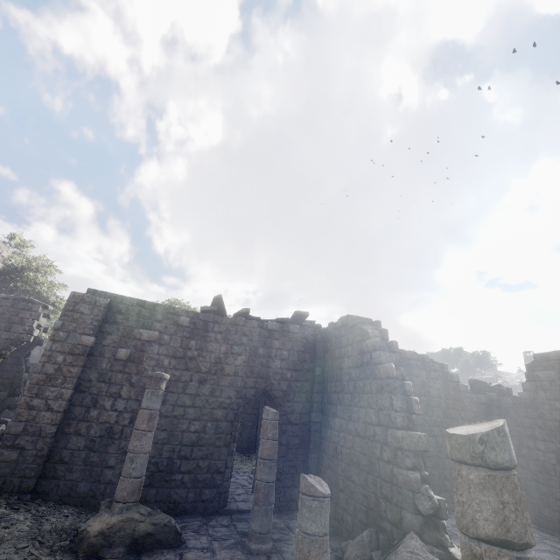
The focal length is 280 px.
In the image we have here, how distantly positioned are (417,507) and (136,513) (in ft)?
21.4

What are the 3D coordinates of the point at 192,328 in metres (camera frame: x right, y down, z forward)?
(-3.62, 2.02, 11.63)

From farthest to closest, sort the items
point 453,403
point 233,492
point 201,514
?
1. point 453,403
2. point 233,492
3. point 201,514

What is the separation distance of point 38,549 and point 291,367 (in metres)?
8.63

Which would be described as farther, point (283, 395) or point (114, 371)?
point (283, 395)

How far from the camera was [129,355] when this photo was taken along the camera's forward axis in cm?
1052

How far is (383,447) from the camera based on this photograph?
7496 millimetres

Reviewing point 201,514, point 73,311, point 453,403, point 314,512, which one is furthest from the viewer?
point 453,403

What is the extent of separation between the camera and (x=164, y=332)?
36.9ft

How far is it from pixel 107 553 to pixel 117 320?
6.89 metres

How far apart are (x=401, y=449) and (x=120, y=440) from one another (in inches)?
350

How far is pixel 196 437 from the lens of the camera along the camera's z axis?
10211mm

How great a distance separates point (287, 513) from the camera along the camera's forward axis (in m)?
9.94

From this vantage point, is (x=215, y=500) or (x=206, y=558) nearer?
(x=206, y=558)

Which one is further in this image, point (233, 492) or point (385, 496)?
point (233, 492)

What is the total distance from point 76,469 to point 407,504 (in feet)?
32.1

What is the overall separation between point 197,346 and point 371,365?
22.2 ft

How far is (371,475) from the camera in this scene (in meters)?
7.72

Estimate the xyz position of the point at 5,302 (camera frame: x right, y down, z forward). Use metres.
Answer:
(-15.33, 1.25, 15.65)

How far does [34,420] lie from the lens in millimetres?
8828

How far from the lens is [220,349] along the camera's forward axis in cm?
1165

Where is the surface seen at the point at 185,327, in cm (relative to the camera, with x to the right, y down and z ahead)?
(-388, 197, 1155)

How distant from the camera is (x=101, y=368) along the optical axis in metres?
10.1
